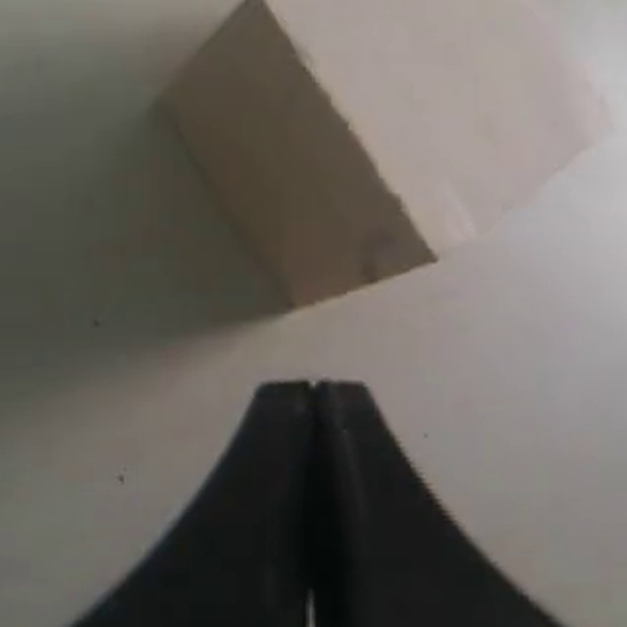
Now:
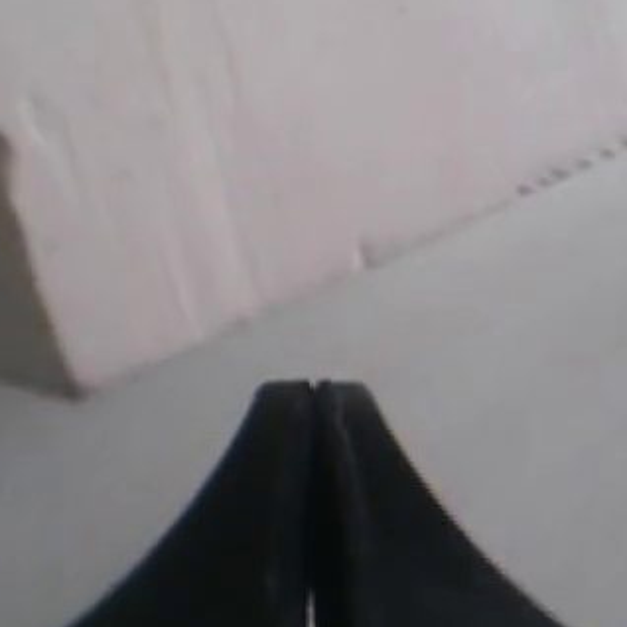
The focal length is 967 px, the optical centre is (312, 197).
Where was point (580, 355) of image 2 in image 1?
[607, 150]
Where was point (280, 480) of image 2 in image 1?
on the gripper
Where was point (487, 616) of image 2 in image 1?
on the gripper
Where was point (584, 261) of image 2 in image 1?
[612, 104]
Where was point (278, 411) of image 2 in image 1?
on the gripper
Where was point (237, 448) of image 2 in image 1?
on the gripper
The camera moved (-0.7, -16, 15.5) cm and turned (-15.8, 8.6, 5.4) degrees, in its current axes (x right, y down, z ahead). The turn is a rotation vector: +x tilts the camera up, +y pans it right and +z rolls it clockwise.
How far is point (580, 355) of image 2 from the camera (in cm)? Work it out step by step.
In image 1: (607, 150)
Lens distortion: small
Without the rotation = (607, 150) rotated by (15.8, -8.6, -5.4) degrees = (447, -144)
Disparity in y = -144 - 355 = -499 px
Pixels from centre = -144 - 197 = -341 px
Depth = (focal length * move down - pixels from centre * move ahead) / disparity = (967 * (-16) - (-341) * 15.5) / (-499) = (-15472 - (-5285.5)) / (-499) = -10186.5 / (-499) = 20.4 cm
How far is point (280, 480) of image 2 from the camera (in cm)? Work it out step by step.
In image 1: it moves with the camera, so can't triangulate
Estimated depth ≈ 9.1 cm
